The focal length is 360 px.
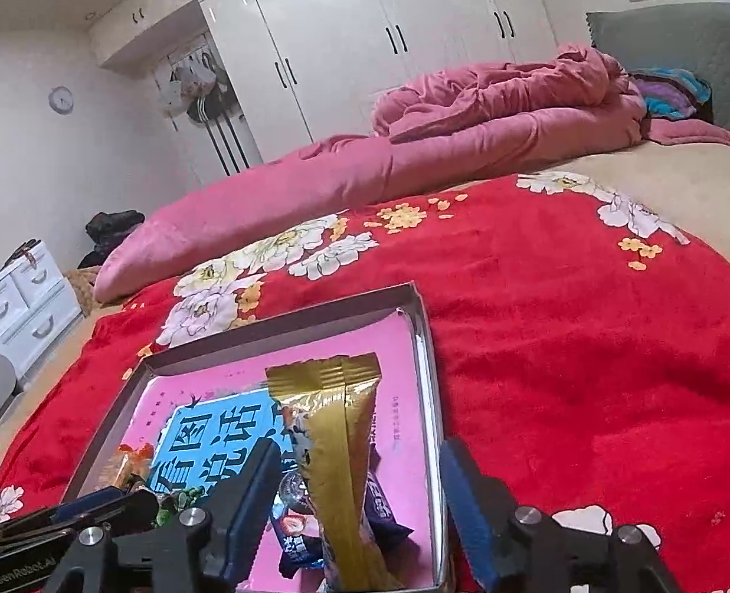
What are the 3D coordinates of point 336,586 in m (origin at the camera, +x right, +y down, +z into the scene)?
(-0.011, 0.110, 0.106)

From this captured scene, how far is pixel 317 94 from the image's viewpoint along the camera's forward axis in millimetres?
2284

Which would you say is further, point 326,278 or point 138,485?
point 326,278

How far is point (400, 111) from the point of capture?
87.5cm

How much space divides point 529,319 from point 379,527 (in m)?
0.17

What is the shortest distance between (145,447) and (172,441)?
27 mm

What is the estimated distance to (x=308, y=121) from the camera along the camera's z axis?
2.39m

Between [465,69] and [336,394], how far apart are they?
3.162ft

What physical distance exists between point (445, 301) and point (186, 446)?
242 mm

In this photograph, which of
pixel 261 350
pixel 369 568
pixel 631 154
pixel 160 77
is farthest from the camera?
pixel 160 77

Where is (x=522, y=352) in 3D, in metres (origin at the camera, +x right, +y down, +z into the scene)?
(0.099, 0.033, 0.211)

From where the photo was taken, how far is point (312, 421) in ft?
0.37

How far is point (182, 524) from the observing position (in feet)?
0.21

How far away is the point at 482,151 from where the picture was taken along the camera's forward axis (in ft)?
2.03

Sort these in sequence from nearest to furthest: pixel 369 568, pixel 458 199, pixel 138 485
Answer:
pixel 369 568, pixel 138 485, pixel 458 199

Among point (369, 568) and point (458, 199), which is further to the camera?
point (458, 199)

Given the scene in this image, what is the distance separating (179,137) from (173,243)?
3.00 m

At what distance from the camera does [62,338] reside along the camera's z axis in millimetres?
1202

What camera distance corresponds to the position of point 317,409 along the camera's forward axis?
0.11 metres

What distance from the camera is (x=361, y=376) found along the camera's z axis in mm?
120

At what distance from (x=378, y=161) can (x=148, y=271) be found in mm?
524

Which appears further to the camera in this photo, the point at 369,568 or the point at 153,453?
the point at 153,453

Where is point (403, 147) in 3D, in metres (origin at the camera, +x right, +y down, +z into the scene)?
(0.071, -0.280, 0.633)
